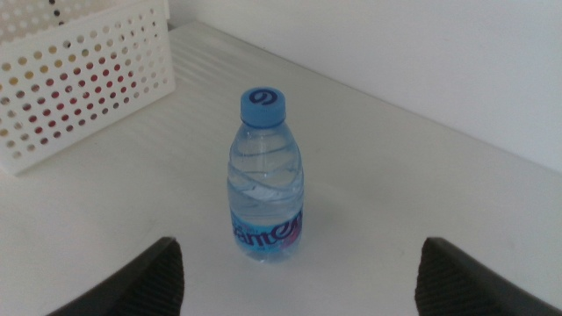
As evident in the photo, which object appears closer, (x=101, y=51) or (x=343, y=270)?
(x=343, y=270)

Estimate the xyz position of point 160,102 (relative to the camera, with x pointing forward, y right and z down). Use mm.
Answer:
(559, -169, -78)

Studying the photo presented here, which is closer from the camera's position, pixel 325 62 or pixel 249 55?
pixel 325 62

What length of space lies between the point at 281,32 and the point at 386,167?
0.949 ft

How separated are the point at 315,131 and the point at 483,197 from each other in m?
0.203

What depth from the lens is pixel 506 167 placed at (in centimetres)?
44.6

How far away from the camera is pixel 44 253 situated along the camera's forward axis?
1.229 ft

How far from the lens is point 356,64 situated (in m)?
0.549

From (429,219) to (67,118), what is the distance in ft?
1.360

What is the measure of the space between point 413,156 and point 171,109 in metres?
0.321

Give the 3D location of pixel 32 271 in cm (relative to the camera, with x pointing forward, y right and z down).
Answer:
(35.9, -22.4, 10.3)

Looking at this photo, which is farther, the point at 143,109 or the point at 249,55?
the point at 249,55

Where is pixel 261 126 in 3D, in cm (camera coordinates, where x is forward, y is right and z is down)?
(26.3, -1.3, -2.1)

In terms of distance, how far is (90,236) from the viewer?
15.25 inches

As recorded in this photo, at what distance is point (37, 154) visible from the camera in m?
0.452

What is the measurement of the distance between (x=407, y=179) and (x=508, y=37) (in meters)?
0.173

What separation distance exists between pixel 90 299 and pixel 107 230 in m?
0.341

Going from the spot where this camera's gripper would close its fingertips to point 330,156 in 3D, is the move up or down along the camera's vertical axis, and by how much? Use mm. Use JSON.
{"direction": "up", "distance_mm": 33}

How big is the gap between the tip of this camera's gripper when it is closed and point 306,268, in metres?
0.247

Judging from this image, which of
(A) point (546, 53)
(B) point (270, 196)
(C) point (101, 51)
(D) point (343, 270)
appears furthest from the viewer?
(C) point (101, 51)

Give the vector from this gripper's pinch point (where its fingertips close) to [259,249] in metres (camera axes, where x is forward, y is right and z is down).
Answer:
(0.218, -0.025, 0.046)

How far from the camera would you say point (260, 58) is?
0.650 meters

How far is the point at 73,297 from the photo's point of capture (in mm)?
340

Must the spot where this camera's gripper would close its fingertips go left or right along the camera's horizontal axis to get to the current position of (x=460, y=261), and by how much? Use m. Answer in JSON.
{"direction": "right", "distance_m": 0.037}

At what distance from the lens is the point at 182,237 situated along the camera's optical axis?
0.384m

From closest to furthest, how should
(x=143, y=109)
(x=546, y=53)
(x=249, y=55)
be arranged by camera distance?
1. (x=546, y=53)
2. (x=143, y=109)
3. (x=249, y=55)

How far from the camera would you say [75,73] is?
1.461 ft
